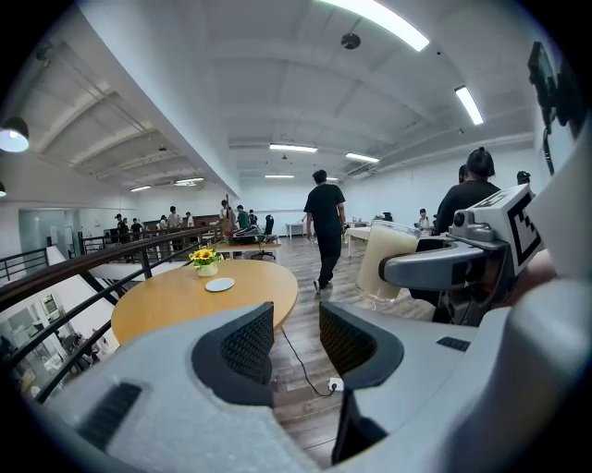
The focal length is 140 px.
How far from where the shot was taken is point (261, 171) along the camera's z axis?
5.891 m

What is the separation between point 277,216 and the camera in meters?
6.421

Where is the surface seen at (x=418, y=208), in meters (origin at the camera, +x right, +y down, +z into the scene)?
(4.071, -0.902, 3.736)

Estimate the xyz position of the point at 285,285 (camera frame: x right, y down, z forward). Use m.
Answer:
(-0.055, 0.255, 0.677)

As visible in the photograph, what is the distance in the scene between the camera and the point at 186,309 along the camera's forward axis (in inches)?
17.19

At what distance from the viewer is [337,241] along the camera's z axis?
1.835m

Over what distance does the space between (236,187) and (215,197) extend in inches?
54.38

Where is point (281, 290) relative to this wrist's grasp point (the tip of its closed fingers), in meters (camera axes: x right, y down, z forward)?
(-0.077, 0.207, 0.519)

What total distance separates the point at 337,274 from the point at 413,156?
15.001 feet

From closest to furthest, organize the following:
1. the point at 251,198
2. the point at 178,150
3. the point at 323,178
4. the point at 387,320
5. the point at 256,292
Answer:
1. the point at 387,320
2. the point at 256,292
3. the point at 323,178
4. the point at 178,150
5. the point at 251,198

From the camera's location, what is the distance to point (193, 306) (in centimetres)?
46.3

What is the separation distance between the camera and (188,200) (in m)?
5.217

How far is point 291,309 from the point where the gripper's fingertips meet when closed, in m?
0.454

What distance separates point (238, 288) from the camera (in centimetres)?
64.1

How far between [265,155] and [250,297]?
16.896 feet

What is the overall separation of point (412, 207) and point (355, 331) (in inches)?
222.74

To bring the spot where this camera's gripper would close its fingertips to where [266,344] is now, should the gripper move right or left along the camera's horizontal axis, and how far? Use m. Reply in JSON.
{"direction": "left", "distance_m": 0.029}

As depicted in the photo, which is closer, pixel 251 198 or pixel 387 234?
pixel 387 234

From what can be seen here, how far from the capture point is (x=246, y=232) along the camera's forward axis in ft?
5.700

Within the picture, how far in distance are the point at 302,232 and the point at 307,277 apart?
4.266 meters

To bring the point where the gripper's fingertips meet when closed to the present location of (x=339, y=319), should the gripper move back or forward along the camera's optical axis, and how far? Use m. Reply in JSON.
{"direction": "back", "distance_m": 0.036}

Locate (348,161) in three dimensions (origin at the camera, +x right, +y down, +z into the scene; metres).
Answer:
(2.190, -3.134, 5.285)

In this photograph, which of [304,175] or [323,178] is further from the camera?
[304,175]

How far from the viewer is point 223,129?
9.368ft

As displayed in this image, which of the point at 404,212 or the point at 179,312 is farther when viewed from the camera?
the point at 404,212

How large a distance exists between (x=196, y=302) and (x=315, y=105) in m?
3.807

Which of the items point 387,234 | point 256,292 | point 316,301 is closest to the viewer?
point 387,234
